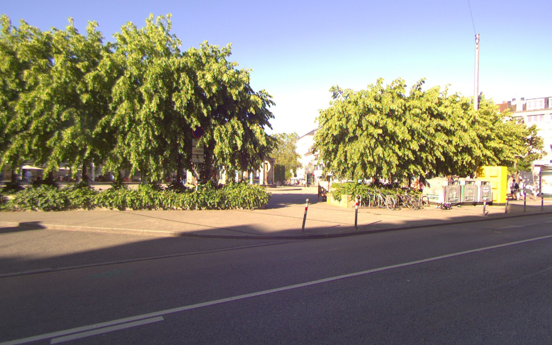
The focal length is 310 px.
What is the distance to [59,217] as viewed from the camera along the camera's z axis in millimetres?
10547

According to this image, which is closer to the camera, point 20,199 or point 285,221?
point 285,221

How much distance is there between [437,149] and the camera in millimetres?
17914

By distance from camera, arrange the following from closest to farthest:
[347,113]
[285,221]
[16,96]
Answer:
[285,221]
[16,96]
[347,113]

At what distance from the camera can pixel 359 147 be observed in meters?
15.6

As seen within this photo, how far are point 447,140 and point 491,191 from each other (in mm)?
4540

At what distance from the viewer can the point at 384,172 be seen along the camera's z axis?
16363mm

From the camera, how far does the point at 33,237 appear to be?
806cm

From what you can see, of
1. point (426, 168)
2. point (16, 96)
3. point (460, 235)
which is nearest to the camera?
point (460, 235)

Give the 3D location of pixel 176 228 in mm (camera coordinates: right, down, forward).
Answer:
(-2890, 1553, 9155)

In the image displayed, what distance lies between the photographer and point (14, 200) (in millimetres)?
12473

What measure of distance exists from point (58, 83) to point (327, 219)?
11.3 m

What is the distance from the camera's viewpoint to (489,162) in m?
21.2

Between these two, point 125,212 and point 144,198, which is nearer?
point 125,212

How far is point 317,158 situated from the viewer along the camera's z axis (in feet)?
58.0

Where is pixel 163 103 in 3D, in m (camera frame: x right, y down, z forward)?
(-4.78, -2.81, 13.47)

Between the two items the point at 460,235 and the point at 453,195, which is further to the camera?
the point at 453,195

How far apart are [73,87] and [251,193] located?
26.6ft

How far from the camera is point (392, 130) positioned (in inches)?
648

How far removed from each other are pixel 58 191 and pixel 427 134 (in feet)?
58.8

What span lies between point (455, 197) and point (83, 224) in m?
18.2

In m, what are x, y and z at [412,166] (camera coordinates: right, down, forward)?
(7.61, -0.31, 17.20)

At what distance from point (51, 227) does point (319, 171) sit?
41.2 ft
